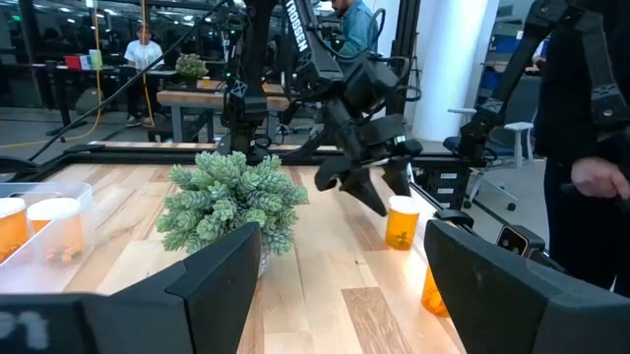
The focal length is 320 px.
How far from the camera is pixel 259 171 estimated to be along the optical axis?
348 mm

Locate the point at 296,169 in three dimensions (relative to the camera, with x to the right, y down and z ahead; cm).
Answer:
(-5.0, -2.6, 76.5)

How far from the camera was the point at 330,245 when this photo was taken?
0.457m

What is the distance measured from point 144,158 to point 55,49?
3872 mm

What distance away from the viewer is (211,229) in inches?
11.69

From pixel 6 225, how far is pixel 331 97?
1.476ft

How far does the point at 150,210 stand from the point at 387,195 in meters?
0.428

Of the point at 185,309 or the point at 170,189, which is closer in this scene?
the point at 185,309

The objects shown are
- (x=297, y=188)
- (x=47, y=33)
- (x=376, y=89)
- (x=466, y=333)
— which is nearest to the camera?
(x=466, y=333)

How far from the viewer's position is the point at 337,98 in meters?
0.529

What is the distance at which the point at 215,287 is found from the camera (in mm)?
71

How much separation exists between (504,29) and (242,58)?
4.426m

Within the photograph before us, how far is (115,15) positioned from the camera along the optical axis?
346.0cm

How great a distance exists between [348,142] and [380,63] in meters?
0.131

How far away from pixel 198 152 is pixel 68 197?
418 millimetres

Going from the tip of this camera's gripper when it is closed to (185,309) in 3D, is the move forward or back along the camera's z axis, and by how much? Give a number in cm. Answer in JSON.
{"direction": "back", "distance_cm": 5.0}

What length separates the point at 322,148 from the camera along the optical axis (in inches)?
34.61

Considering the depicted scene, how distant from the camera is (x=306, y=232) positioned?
0.486m

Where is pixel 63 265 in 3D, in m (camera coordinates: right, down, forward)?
(-0.279, 0.093, 0.346)

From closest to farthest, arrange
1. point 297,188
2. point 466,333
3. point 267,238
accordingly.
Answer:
point 466,333 → point 267,238 → point 297,188

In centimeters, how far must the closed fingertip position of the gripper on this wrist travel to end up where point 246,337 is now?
23.9

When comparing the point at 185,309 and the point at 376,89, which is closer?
the point at 185,309

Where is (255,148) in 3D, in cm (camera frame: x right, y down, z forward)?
(-15.0, -7.6, 77.0)

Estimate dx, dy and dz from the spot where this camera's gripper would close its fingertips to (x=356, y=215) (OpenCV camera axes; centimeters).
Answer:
(5.8, 4.2, 44.3)

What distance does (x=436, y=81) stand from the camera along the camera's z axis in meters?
3.465

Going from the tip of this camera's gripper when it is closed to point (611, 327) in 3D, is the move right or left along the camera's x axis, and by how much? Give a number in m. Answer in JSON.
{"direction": "right", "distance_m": 0.032}
